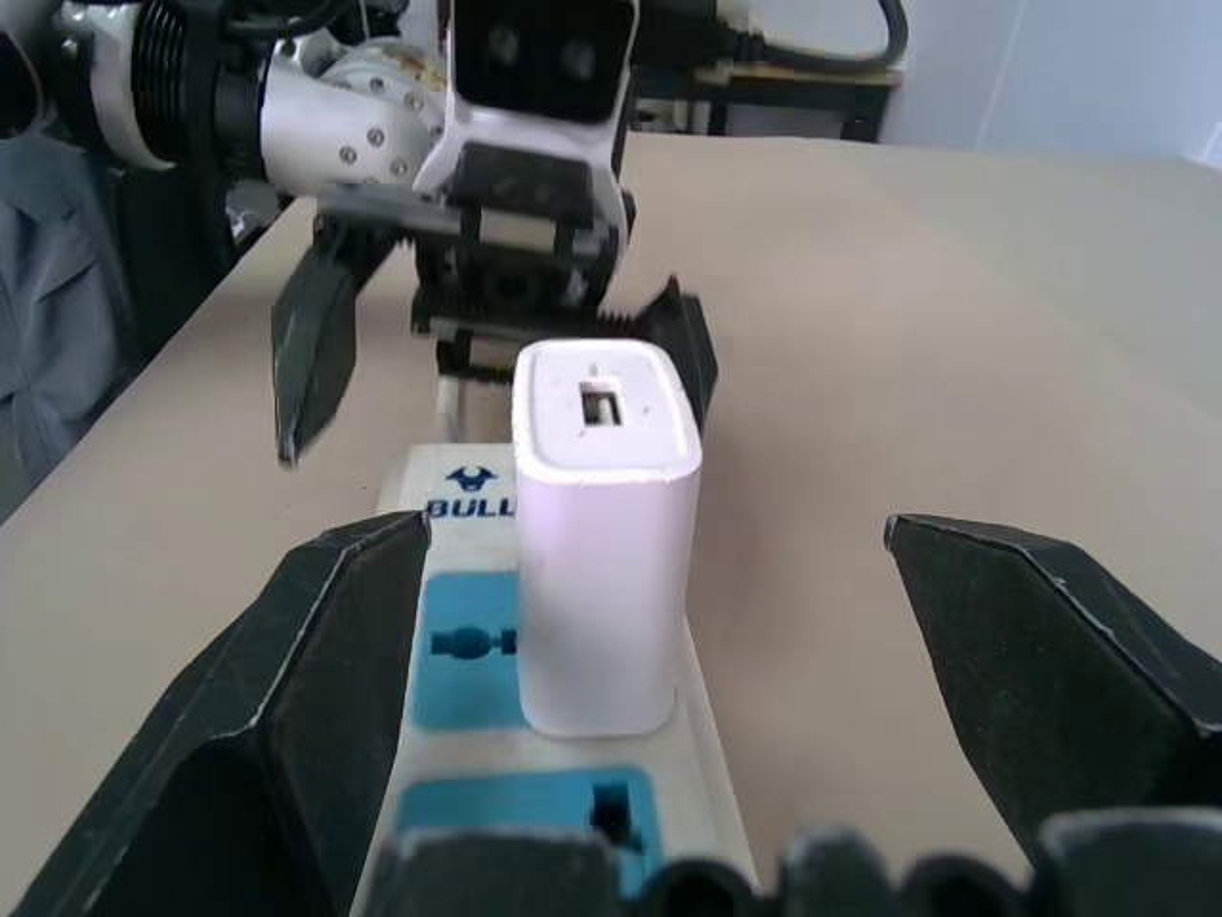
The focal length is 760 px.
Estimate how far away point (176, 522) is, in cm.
20.6
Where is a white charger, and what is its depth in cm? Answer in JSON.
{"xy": [608, 453], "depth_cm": 9.2}
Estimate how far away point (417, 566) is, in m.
0.105
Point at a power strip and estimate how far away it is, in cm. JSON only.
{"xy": [472, 768], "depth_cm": 11.1}
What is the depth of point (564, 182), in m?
0.187
